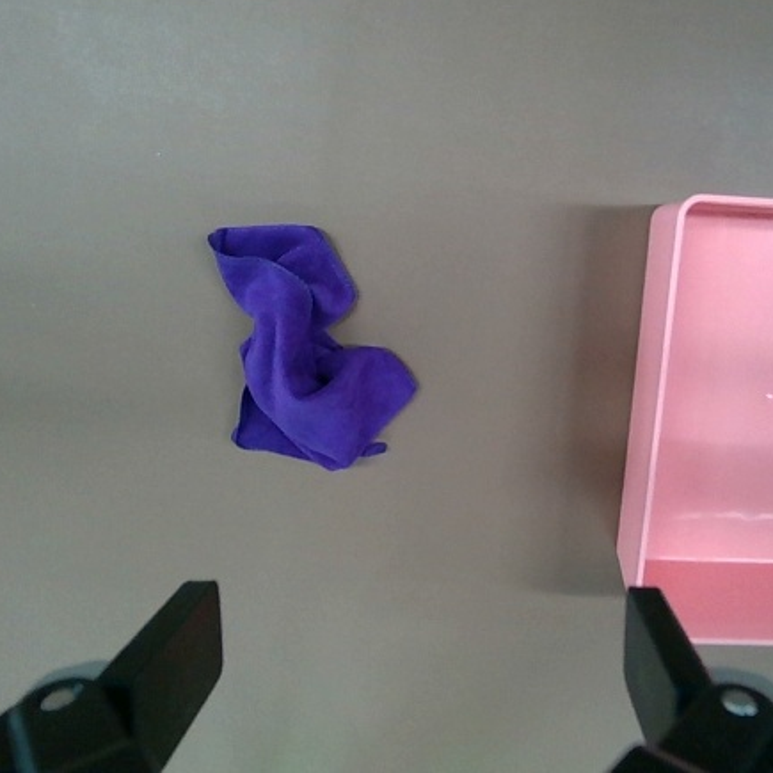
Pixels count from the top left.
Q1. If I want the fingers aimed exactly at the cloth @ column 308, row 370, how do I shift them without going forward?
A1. Left: 0.111 m, then up: 0.003 m

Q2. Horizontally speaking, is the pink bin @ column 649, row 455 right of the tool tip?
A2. Yep

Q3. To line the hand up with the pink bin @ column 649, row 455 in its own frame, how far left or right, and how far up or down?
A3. Right: 0.135 m, then down: 0.050 m

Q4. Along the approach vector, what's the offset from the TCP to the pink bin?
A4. 0.309 m

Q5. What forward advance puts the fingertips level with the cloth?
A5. 0.355 m

